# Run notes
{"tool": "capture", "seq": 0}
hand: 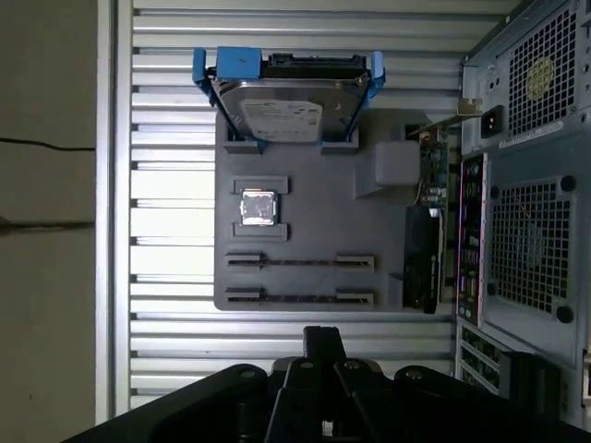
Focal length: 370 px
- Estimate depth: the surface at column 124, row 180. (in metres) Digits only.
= 0.375
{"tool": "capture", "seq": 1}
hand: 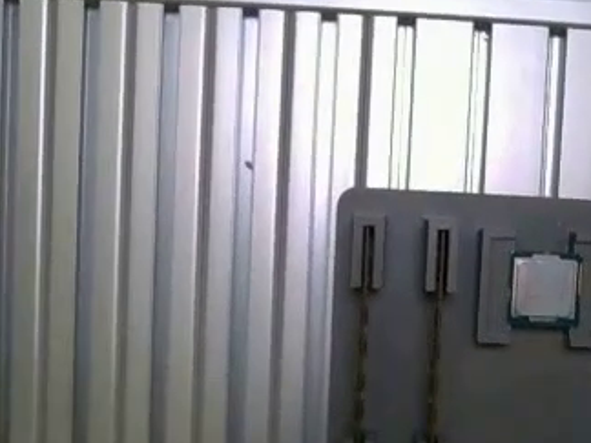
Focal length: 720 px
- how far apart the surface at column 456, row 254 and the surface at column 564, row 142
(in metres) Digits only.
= 0.084
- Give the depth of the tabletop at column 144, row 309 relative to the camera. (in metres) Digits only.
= 0.380
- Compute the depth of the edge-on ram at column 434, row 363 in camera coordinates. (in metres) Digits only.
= 0.354
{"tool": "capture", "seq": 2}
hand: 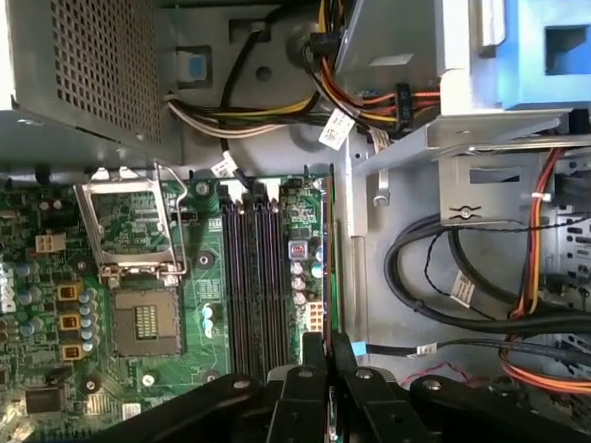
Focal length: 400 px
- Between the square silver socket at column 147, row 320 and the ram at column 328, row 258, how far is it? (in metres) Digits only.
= 0.117
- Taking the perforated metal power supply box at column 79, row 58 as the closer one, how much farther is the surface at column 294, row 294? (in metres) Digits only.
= 0.104
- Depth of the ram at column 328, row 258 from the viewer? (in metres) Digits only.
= 0.236
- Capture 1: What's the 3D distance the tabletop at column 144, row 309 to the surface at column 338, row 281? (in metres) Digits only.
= 0.100
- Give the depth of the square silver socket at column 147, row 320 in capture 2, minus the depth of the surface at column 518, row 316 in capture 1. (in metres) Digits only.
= -0.103
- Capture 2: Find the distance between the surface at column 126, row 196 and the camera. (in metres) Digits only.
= 0.239
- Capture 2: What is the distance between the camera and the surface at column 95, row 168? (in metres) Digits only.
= 0.228
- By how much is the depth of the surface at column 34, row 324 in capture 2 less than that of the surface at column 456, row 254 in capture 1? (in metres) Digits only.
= 0.107
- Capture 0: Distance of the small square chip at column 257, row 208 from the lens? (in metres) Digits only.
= 0.357
